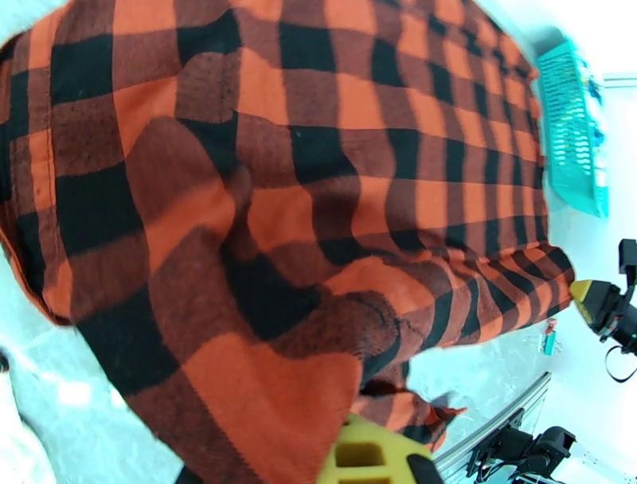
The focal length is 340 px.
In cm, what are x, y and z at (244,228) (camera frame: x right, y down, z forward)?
(-3.4, -1.1, 17.1)

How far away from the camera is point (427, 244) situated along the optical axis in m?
0.254

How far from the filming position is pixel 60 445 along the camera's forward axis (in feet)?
0.417

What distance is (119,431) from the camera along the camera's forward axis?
150 millimetres

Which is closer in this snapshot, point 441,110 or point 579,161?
point 441,110

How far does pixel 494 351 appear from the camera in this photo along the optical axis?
14.66 inches

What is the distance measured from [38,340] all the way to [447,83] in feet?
1.244

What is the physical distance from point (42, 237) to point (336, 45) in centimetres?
21.3

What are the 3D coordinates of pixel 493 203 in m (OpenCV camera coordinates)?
(0.203, -0.051, 0.327)

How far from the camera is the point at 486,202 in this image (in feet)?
1.042

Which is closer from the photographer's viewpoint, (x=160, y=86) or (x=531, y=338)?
(x=160, y=86)

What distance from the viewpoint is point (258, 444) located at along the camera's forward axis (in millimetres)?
66

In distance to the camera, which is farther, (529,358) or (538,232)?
(529,358)

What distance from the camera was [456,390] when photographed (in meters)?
0.327

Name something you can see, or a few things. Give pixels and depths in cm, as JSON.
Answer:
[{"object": "basket", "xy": [573, 136], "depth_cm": 40.3}]

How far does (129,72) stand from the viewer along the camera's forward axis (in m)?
0.133

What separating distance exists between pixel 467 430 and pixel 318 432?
415mm

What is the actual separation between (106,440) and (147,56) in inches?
8.63
